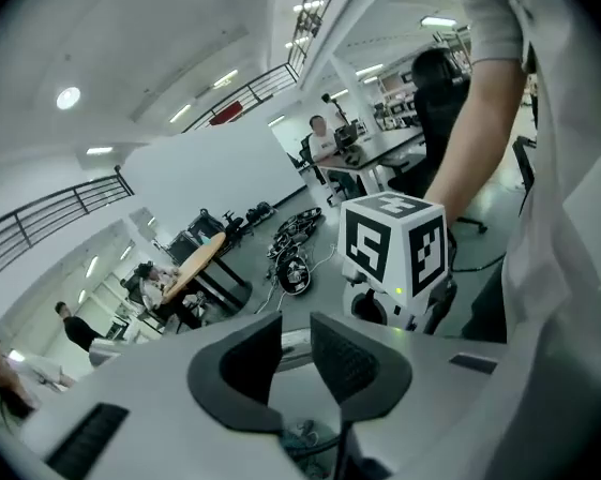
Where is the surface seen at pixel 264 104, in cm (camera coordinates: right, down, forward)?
(-111.3, -420.5, 399.9)

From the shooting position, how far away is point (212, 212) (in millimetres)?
3640

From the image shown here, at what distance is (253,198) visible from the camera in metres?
3.821

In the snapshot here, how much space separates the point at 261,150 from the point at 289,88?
9.024 feet

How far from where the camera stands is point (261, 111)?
13.454ft

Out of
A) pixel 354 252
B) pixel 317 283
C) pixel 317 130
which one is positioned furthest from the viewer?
pixel 317 130

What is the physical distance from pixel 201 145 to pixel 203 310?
11.578 ft

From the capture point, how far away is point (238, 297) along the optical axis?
78.40 inches

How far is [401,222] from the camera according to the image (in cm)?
9.3

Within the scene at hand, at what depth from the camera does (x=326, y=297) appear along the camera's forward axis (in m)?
1.320

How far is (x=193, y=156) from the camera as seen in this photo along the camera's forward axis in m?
3.088

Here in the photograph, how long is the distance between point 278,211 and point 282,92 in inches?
154.96

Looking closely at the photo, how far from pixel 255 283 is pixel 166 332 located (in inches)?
94.14

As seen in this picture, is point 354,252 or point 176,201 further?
point 176,201

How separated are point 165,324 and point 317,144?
4429 mm

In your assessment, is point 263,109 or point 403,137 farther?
point 263,109

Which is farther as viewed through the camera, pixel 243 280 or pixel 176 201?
pixel 176 201

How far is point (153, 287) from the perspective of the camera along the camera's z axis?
1557mm

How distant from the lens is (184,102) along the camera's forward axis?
453.7 centimetres

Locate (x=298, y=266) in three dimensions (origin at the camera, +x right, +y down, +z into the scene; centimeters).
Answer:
(-2.1, 26.6, 161.2)

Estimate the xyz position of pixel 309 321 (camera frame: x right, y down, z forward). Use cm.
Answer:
(7.1, 66.0, 122.1)

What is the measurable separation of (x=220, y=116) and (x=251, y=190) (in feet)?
10.094

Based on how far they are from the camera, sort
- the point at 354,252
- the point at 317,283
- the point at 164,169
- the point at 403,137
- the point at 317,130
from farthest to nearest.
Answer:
the point at 164,169
the point at 317,130
the point at 317,283
the point at 403,137
the point at 354,252
